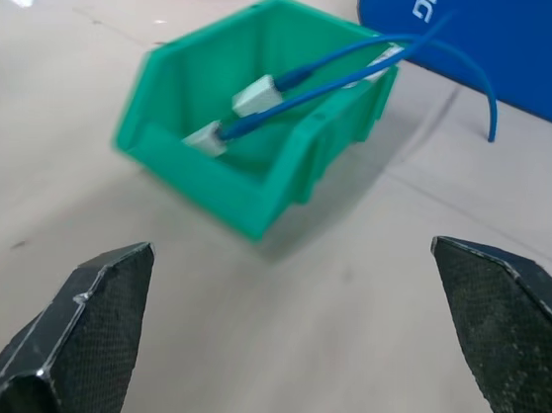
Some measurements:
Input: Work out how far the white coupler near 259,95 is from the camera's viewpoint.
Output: Maybe 29.2 cm.
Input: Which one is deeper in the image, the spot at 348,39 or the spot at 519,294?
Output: The spot at 348,39 is more distant.
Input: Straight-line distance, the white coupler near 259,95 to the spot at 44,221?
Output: Approximately 17.1 cm.
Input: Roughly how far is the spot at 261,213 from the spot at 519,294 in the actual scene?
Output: The distance is about 15.3 cm.
